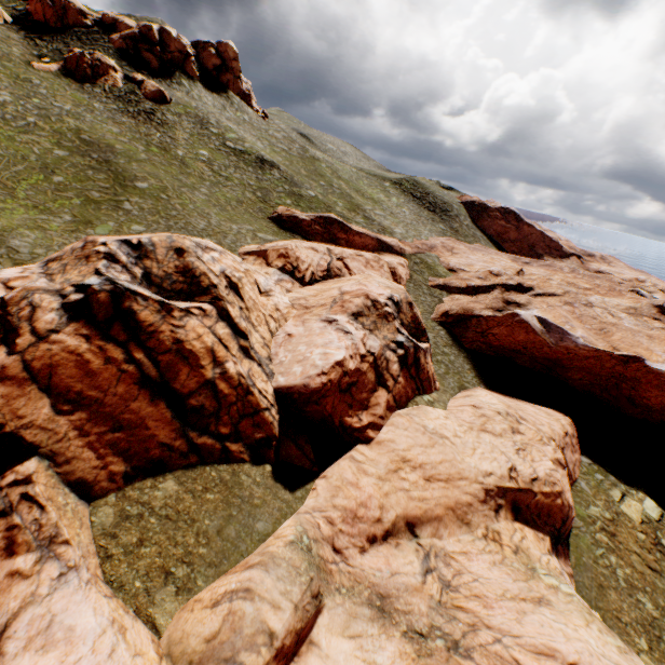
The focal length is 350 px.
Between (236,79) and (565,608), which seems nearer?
(565,608)

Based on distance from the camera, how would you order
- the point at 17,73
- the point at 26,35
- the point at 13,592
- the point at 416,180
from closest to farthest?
1. the point at 13,592
2. the point at 17,73
3. the point at 26,35
4. the point at 416,180

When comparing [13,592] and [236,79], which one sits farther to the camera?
[236,79]

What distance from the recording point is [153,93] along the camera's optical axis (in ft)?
146

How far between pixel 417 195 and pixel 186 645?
71.9m

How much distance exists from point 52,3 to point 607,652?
82687mm

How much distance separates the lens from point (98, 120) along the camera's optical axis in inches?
1500

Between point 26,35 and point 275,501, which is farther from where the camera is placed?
point 26,35

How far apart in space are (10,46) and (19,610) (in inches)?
2330

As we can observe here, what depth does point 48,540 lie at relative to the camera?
11494 millimetres

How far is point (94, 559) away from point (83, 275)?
11572 millimetres

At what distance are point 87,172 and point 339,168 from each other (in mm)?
44725

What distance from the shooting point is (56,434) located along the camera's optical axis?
13.3m

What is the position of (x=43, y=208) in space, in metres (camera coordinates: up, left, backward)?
(8.98, 20.97, -25.05)

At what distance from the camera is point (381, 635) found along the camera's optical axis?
1296cm

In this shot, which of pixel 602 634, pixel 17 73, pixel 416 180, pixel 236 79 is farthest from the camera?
pixel 416 180

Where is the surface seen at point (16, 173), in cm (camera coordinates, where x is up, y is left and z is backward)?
(1222, 2422, -2648)

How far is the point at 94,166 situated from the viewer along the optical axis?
3148 centimetres

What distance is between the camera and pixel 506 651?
12.2 metres

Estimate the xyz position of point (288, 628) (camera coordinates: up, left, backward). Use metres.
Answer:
(-10.08, 1.49, -11.63)

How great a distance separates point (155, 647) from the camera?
11135 mm

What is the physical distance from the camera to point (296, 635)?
38.6 feet

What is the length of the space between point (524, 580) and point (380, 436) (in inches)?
360
